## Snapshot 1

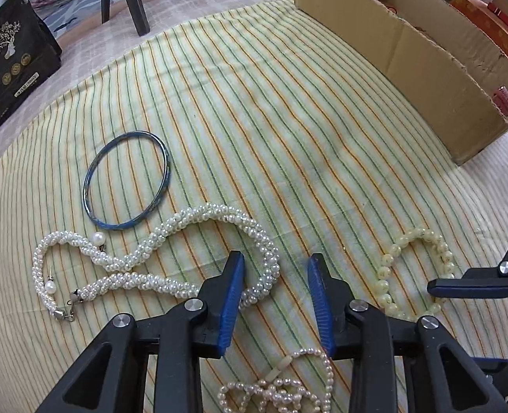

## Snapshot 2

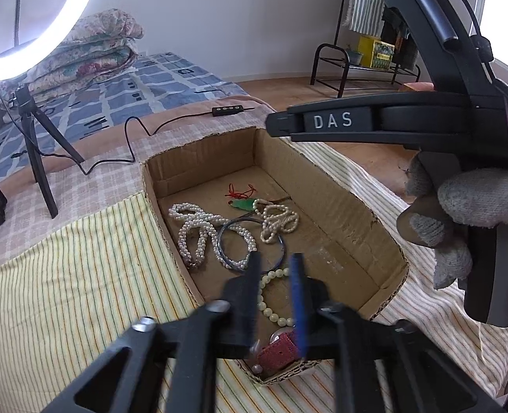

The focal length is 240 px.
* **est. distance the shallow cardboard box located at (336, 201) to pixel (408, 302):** 144 mm
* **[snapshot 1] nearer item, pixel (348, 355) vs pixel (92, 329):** pixel (348, 355)
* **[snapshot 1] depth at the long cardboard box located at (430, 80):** 121 mm
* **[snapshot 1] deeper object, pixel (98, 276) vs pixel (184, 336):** pixel (98, 276)
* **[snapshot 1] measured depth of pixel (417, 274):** 114 mm
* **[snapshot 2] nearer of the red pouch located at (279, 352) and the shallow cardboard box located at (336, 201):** the red pouch
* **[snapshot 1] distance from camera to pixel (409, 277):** 114 mm
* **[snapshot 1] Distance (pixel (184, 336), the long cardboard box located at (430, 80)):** 204 mm
